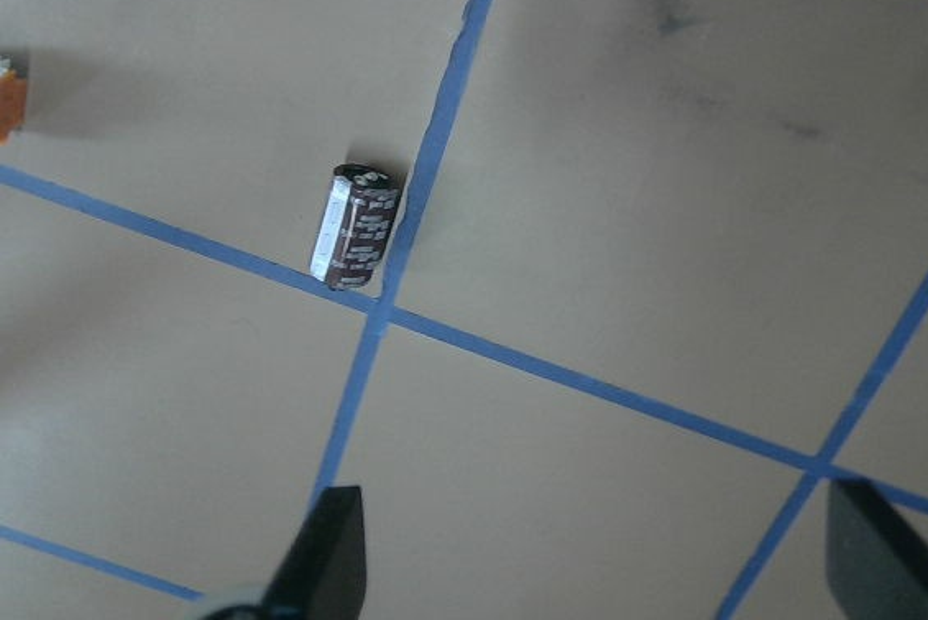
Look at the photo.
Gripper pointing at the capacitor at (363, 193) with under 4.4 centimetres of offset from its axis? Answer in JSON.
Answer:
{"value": false}
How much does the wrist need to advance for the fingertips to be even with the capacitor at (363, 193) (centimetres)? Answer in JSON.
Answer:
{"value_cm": 17.9}
